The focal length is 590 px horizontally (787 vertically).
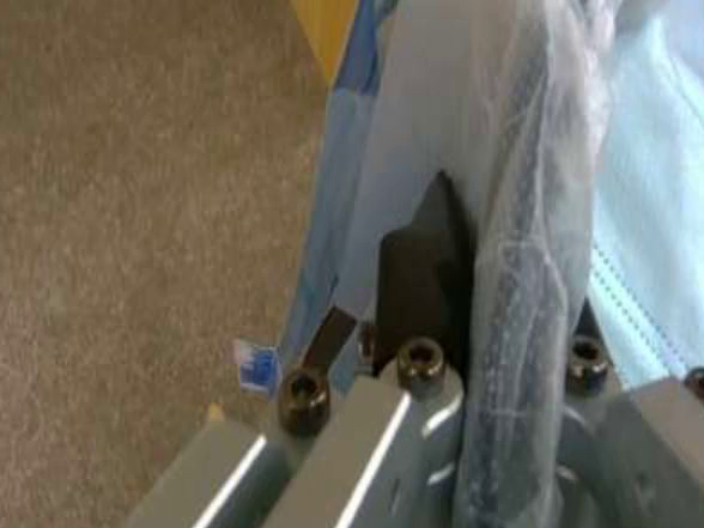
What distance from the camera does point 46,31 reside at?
492 millimetres

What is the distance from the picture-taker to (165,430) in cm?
41.3

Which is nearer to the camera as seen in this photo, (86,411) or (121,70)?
(86,411)

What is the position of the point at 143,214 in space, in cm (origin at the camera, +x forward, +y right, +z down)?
(45.5, -15.6, -2.8)

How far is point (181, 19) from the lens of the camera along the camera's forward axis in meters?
0.513

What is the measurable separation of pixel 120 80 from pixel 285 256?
17.6cm

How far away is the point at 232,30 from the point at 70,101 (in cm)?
13.6

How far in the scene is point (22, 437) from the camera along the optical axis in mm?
402

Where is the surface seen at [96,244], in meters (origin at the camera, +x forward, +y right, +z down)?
(0.444, -0.184, -0.011)

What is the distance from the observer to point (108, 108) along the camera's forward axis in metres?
0.479

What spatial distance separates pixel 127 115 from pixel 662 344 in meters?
0.445

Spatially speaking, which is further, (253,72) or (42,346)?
(253,72)

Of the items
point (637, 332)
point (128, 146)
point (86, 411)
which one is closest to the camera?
point (637, 332)

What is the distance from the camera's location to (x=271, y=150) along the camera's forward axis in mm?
484

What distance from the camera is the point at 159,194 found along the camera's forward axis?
1.516ft

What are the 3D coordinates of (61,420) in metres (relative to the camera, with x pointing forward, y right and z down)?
(0.407, -0.189, 0.077)

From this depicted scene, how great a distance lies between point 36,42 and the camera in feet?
1.601

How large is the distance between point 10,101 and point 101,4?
9.5 centimetres

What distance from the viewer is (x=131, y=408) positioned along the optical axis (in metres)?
0.414

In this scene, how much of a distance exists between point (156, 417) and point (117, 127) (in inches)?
6.96

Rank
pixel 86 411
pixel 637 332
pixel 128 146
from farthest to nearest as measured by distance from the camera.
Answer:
pixel 128 146 → pixel 86 411 → pixel 637 332

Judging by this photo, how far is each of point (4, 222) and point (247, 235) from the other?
0.169 metres

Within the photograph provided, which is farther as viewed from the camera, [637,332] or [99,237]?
[99,237]
